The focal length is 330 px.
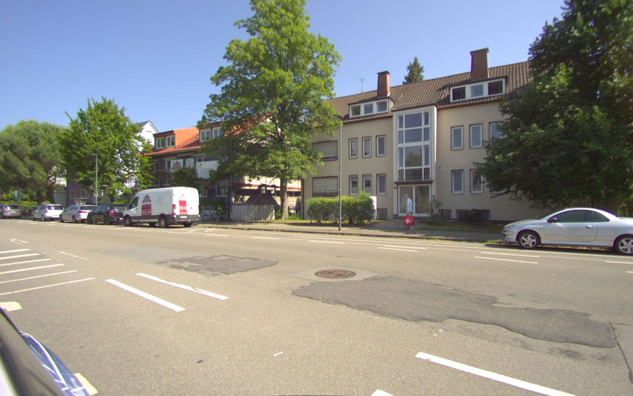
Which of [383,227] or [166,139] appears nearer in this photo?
[383,227]

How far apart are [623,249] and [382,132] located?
54.1ft

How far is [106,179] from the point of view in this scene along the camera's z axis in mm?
32272

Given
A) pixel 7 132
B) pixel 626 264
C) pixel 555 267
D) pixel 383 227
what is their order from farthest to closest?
pixel 7 132
pixel 383 227
pixel 626 264
pixel 555 267

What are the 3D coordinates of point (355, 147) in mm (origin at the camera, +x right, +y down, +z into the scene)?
(3412, -3735, 25728)

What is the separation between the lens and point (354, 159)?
2541cm

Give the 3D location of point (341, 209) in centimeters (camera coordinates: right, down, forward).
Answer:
(169, 69, 1894)

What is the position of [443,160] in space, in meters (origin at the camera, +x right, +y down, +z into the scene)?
(8.88, -2.35, 22.09)

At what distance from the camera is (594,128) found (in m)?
12.5

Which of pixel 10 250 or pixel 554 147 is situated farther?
pixel 554 147

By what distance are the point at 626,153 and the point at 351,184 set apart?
53.7 feet

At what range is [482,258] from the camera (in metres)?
8.42

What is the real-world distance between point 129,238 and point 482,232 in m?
16.1

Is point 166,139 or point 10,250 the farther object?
point 166,139

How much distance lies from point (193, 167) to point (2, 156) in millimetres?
21390

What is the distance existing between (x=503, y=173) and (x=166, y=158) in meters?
34.1

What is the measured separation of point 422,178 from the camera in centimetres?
2377

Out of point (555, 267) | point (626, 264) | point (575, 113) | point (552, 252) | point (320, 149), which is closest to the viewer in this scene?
point (555, 267)

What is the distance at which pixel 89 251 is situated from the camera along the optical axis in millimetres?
10150

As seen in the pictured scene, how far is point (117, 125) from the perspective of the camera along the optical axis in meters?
34.0

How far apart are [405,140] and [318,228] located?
9092mm

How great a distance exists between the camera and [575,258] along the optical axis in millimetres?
8567

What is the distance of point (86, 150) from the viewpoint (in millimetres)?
30601
